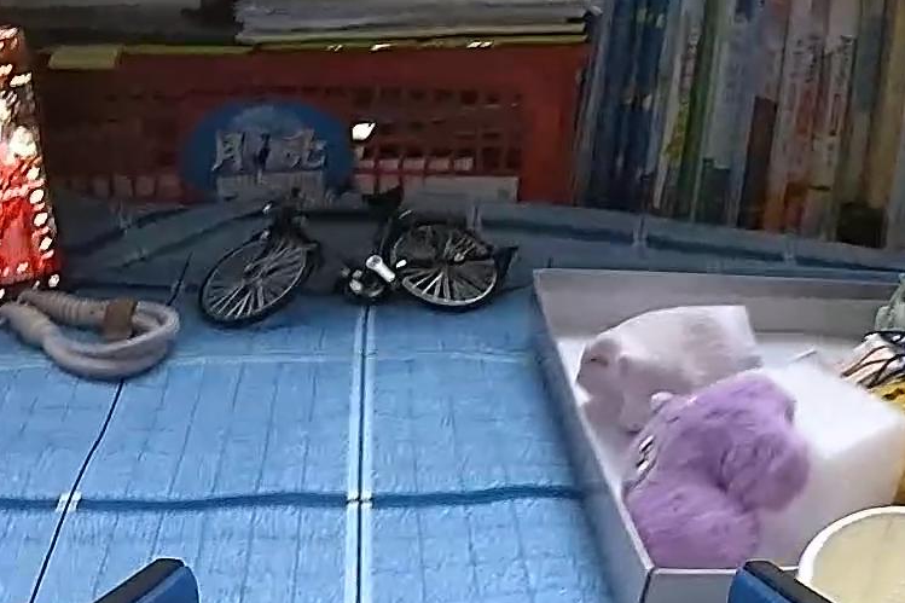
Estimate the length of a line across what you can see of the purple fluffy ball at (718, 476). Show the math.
True size ≈ 6.2 cm
Opposite edges: (625, 502), (809, 452)
Apparent size = √((809 - 625)² + (502 - 452)²) = 191 px
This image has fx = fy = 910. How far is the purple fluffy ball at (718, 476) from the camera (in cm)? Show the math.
Depth = focal length × true size / apparent size = 910 × 6.2 / 191 = 29.5 cm
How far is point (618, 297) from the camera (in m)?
0.452
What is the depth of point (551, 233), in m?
0.553
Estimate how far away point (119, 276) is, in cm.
49.4
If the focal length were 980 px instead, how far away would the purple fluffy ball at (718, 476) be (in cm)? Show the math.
Depth = focal length × true size / apparent size = 980 × 6.2 / 191 = 31.8 cm
